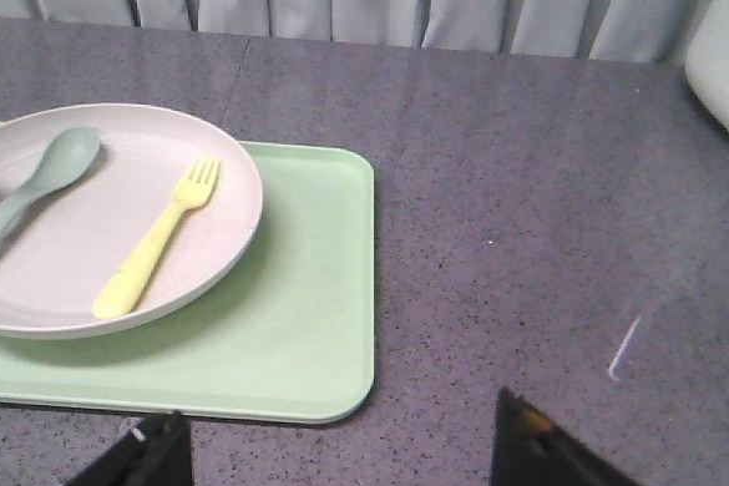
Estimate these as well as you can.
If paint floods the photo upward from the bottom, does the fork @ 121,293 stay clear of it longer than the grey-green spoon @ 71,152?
No.

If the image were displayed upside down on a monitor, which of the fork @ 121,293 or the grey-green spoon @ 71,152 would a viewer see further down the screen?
The grey-green spoon.

